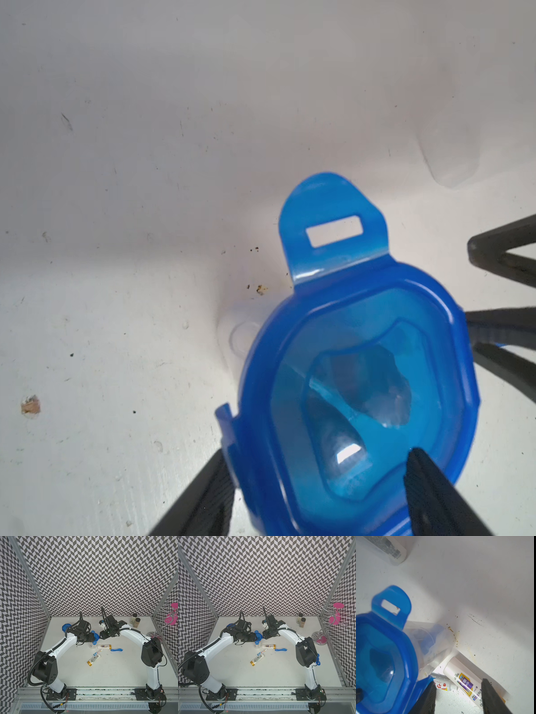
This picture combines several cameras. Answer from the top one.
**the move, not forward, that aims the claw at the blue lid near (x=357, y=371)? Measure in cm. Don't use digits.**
Right: two centimetres and up: two centimetres

